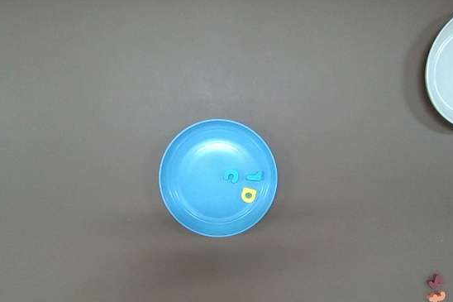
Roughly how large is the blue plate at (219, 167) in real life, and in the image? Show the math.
True size ≈ 19.8 cm
Edge pixels: (159, 177), (277, 177)
Apparent size = 277 - 159 = 118 px
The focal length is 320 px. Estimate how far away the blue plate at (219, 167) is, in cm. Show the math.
Distance from the camera = focal length · true size / apparent size = 320 · 19.8 / 118 = 53.7 cm
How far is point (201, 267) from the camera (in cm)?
58.6
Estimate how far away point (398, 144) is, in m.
0.553
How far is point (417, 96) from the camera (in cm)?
54.0
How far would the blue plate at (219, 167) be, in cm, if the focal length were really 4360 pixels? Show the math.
Distance from the camera = focal length · true size / apparent size = 4360 · 19.8 / 118 = 731.6 cm
